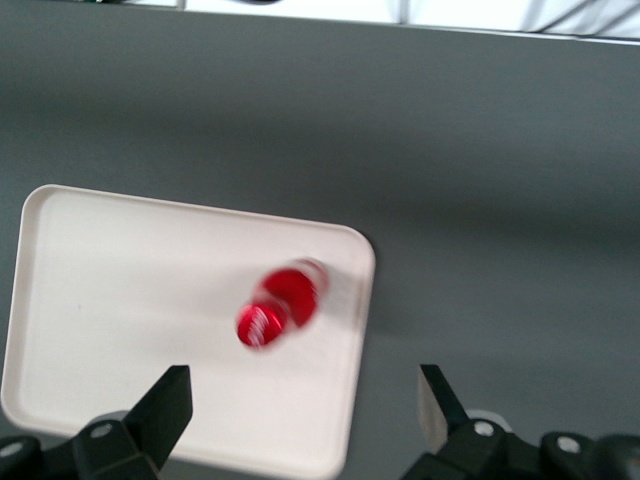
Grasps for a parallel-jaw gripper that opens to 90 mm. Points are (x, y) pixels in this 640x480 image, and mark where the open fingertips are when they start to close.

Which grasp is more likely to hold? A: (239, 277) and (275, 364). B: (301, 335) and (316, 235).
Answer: A

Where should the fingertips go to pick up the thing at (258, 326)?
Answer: [[222, 301], [322, 322]]

